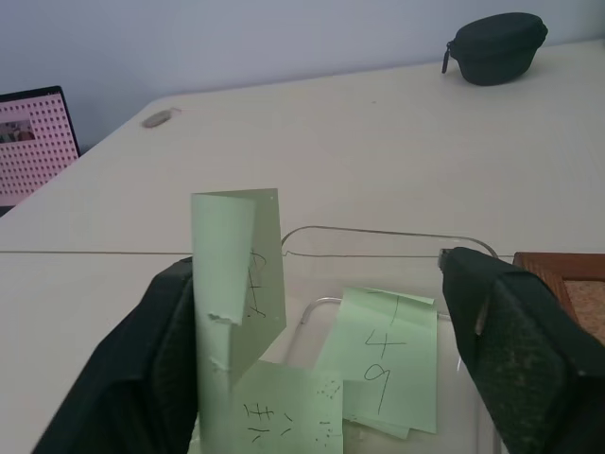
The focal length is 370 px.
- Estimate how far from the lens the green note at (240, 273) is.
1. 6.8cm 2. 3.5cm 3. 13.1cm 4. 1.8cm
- 1
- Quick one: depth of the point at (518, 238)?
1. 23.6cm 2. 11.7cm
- 1
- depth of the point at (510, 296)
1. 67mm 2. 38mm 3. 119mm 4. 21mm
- 1
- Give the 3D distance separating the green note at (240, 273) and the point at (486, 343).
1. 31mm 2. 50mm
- 2
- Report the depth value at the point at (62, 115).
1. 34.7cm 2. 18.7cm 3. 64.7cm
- 3
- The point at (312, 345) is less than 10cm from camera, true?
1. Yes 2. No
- 2
